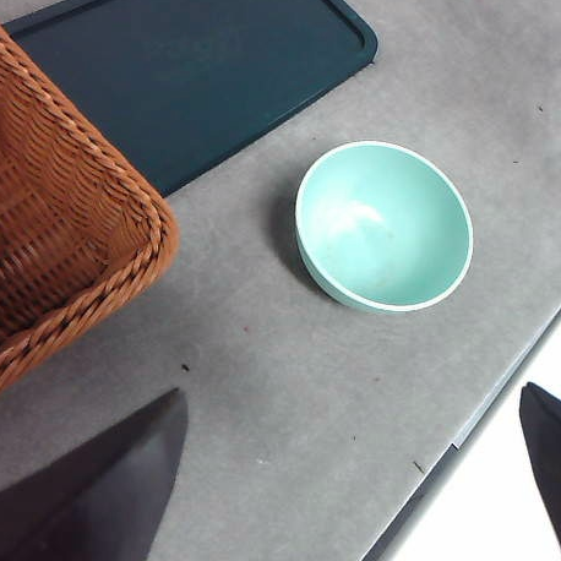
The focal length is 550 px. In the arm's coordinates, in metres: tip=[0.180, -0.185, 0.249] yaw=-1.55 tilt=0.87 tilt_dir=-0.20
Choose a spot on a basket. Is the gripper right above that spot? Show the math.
Basket: pixel (39, 254)
Spot straight below the gripper: (258, 500)
Gap right in the image: about -0.139 m
Gap up in the image: about 0.130 m
Image right, in the arm's axes = (cos(yaw), sin(yaw)) = (cos(-1.55), sin(-1.55)) = (0.021, -1.000)
Image up, in the arm's axes = (-sin(yaw), cos(yaw)) = (1.000, 0.021)
Move = gap right * image right + gap up * image up = -0.139 * (0.021, -1.000) + 0.130 * (1.000, 0.021) = (0.127, 0.142) m
Goal = tip + move = (0.180, -0.185) + (0.127, 0.142) = (0.307, -0.043) m
Distance to move = sqrt(0.127^2 + 0.142^2) = 0.191 m
Lined up (within 0.02 m)? 0.191 >= 0.02, so no
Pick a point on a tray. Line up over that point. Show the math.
Tray: pixel (189, 65)
Spot straight below the gripper: (258, 500)
Gap right in the image: about -0.077 m
Gap up in the image: about 0.298 m
Image right, in the arm's axes = (cos(yaw), sin(yaw)) = (cos(-1.55), sin(-1.55)) = (0.021, -1.000)
Image up, in the arm's axes = (-sin(yaw), cos(yaw)) = (1.000, 0.021)
Move = gap right * image right + gap up * image up = -0.077 * (0.021, -1.000) + 0.298 * (1.000, 0.021) = (0.296, 0.083) m
Goal = tip + move = (0.180, -0.185) + (0.296, 0.083) = (0.476, -0.102) m
Distance to move = sqrt(0.296^2 + 0.083^2) = 0.307 m
Lined up before moving (within 0.02 m)? 0.307 >= 0.02, so no
